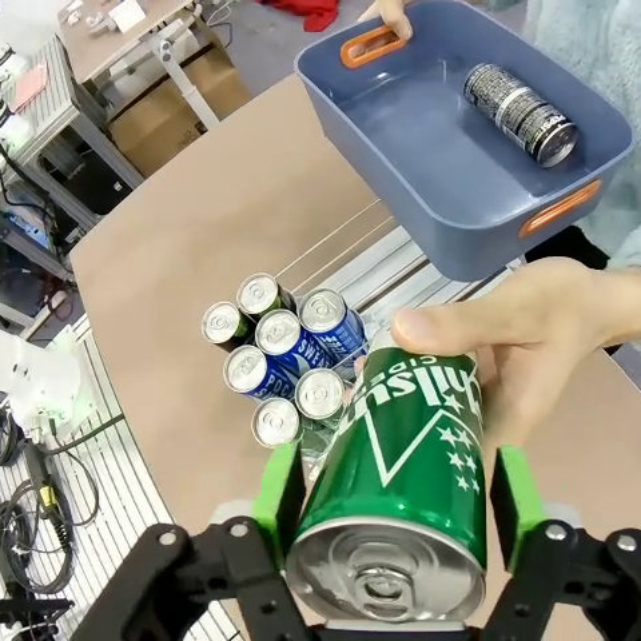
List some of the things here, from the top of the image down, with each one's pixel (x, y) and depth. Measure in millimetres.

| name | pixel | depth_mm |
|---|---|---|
| cardboard box | [159, 124] | 1675 |
| black can | [536, 126] | 381 |
| silver can | [261, 294] | 542 |
| blue can | [325, 313] | 501 |
| silver can | [225, 326] | 536 |
| blue can | [281, 335] | 499 |
| blue can | [247, 370] | 494 |
| silver can | [319, 395] | 471 |
| silver can | [277, 421] | 468 |

